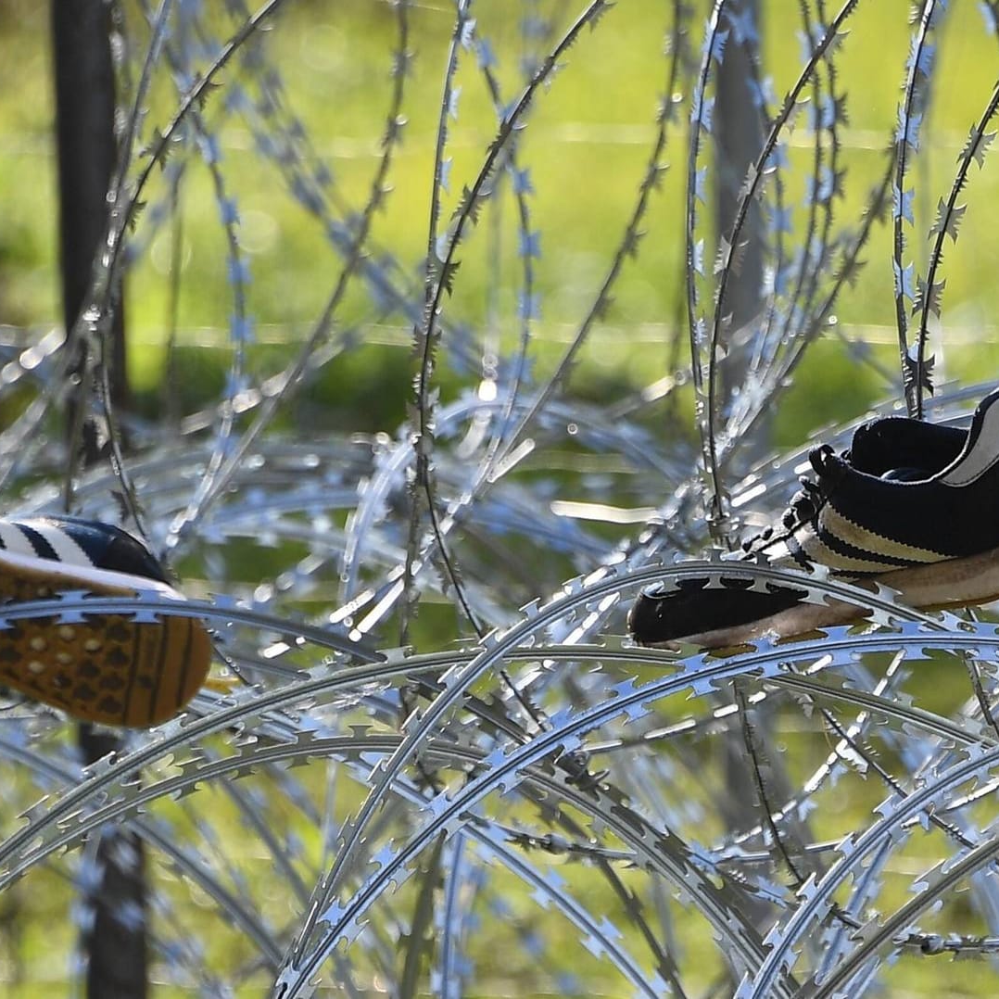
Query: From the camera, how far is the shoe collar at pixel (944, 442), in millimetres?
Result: 1552mm.
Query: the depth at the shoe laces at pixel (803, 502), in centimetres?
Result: 153.7cm.
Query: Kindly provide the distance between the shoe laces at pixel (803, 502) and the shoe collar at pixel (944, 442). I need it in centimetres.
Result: 8.4cm.
